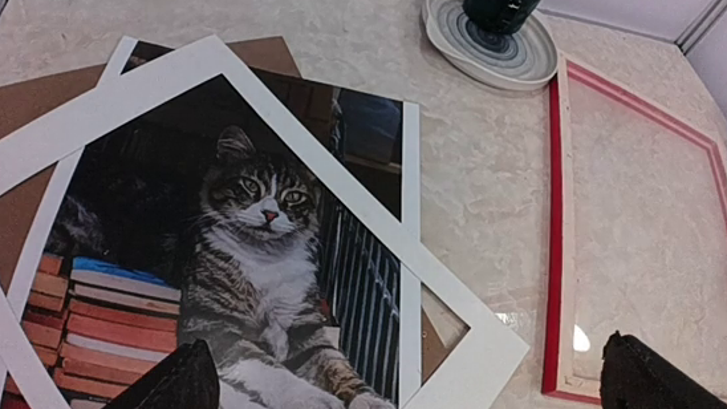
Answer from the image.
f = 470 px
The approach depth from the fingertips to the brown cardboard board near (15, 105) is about 23 centimeters.
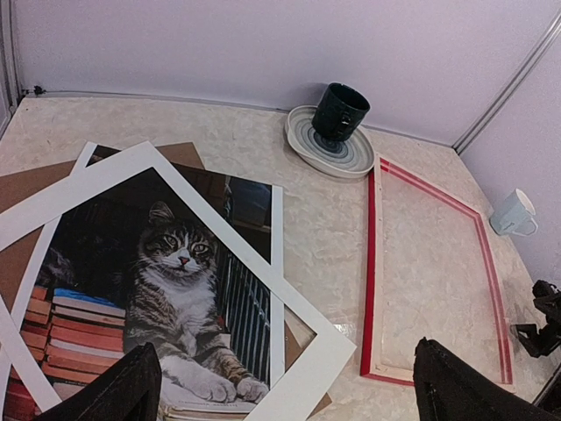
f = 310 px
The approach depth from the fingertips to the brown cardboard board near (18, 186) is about 22 centimeters.
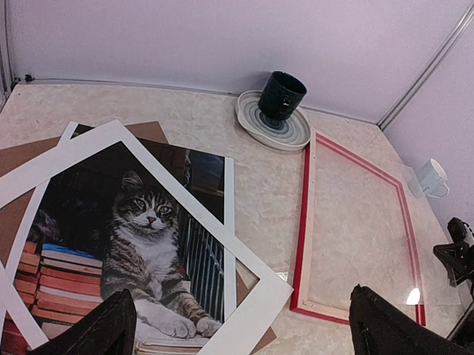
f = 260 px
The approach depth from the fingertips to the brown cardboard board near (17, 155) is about 23 centimeters.
